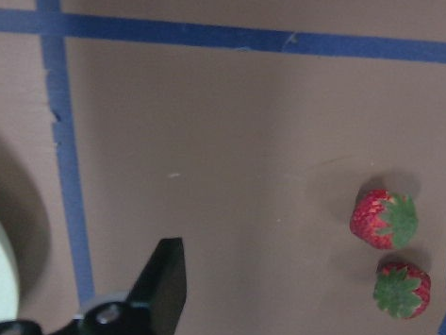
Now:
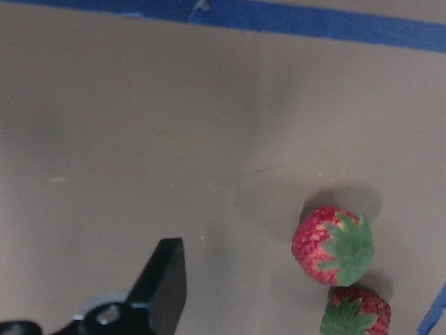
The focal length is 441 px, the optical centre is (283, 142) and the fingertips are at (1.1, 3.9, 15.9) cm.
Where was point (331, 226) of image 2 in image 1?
[384, 201]
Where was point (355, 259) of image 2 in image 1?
[405, 225]
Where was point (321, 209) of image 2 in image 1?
[374, 191]
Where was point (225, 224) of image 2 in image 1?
[297, 207]
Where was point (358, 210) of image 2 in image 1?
[403, 191]
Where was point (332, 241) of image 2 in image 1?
[387, 212]
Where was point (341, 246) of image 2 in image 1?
[394, 215]
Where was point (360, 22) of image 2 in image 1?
[403, 45]
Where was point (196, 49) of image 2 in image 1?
[285, 71]
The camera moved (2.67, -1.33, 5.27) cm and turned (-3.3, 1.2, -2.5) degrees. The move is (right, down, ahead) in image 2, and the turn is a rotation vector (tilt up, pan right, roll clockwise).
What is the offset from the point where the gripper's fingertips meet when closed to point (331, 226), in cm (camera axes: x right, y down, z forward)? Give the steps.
Match in image 1: (384, 201)
Lens distortion: small
Corrected for the turn = (384, 201) rotated by (3.3, -1.2, 2.5) degrees = (372, 179)
Shift in y = 179 - 226 = -47 px
Pixels from centre = 179 - 142 = 37 px
Depth = (focal length * move down - pixels from centre * move ahead) / shift = (441 * (-1.33) - 37 * 5.27) / (-47) = (-586.53 - 194.99) / (-47) = -781.52 / (-47) = 16.6 cm
Right of the camera = (x - centre x) * depth / focal length = (331 - 283) * 16.6 / 441 = 1.8 cm
Down from the camera = (y - centre y) * depth / focal length = (226 - 142) * 16.6 / 441 = 3.2 cm
From the fingertips = (right, down, depth) - fingertips = (1.8, 3.2, 16.6) - (1.1, 3.9, 15.9) = (0.7, -0.7, 0.7) cm
Between the fingers? maybe
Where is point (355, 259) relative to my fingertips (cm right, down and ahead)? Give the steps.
Match in image 1: (405, 225)
Lens distortion: small
Corrected for the turn = (405, 225) rotated by (3.3, -1.2, 2.5) degrees = (391, 204)
Shift in y = 204 - 259 = -55 px
Pixels from centre = 204 - 142 = 62 px
Depth = (focal length * move down - pixels from centre * move ahead) / shift = (441 * (-1.33) - 62 * 5.27) / (-55) = (-586.53 - 326.74) / (-55) = -913.27 / (-55) = 16.6 cm
Right of the camera = (x - centre x) * depth / focal length = (355 - 283) * 16.6 / 441 = 2.7 cm
Down from the camera = (y - centre y) * depth / focal length = (259 - 142) * 16.6 / 441 = 4.4 cm
From the fingertips = (right, down, depth) - fingertips = (2.7, 4.4, 16.6) - (1.1, 3.9, 15.9) = (1.6, 0.5, 0.7) cm
Between the fingers? maybe
